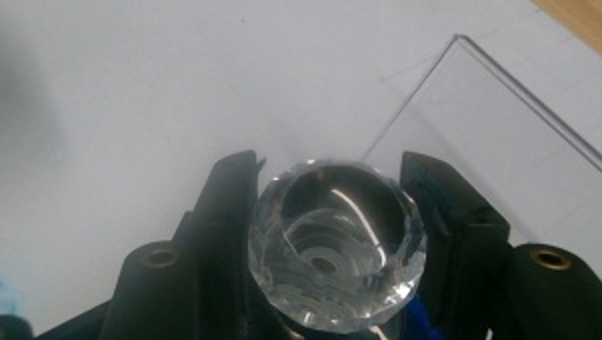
[INFO] which farther the point at [233, 283] vs the point at [343, 95]: the point at [343, 95]
[INFO] nearest pick (the point at [385, 117], the point at [107, 157]): the point at [107, 157]
[INFO] the point at [483, 137] depth from viewpoint: 20 centimeters
[INFO] camera-to-point at [597, 105] distance: 27 centimeters
[INFO] depth reading for the point at [21, 241]: 19 centimeters
